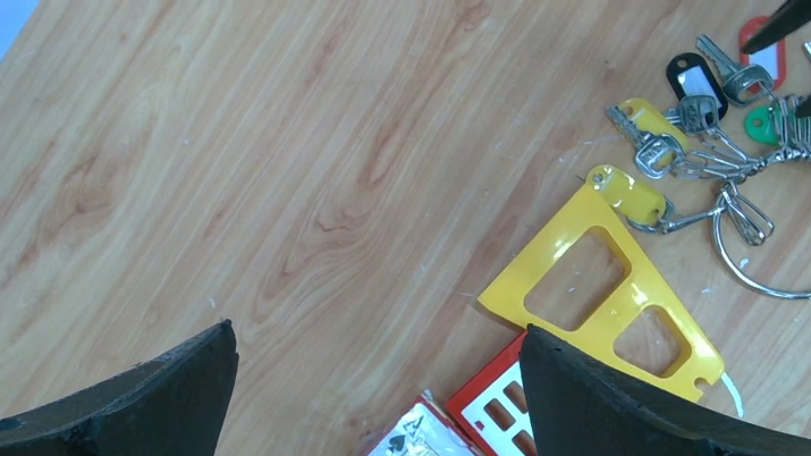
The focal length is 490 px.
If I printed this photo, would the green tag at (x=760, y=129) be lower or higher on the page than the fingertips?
Higher.
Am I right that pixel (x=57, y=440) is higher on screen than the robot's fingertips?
No.
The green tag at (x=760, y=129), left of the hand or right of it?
Right.
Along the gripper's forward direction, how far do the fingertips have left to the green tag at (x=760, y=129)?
Approx. 0.169 m.
